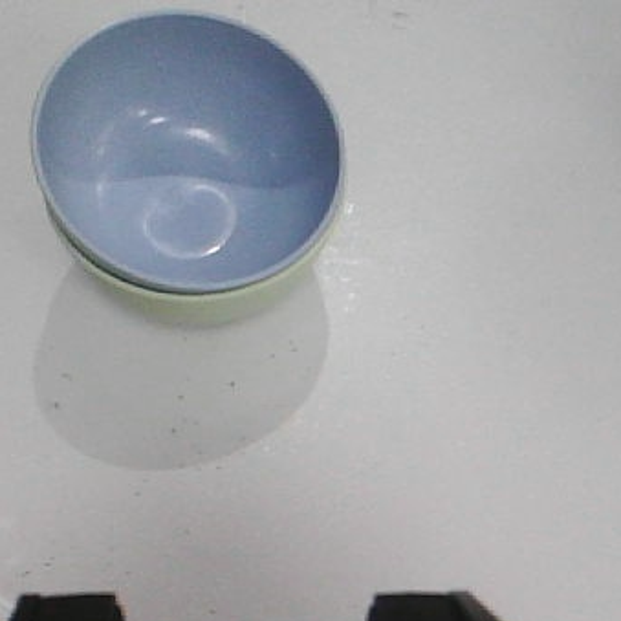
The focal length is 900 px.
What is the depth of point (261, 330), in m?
0.43
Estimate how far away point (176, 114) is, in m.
0.44
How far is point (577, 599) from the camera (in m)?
0.38
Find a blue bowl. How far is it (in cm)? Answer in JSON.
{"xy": [187, 141], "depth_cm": 44.1}
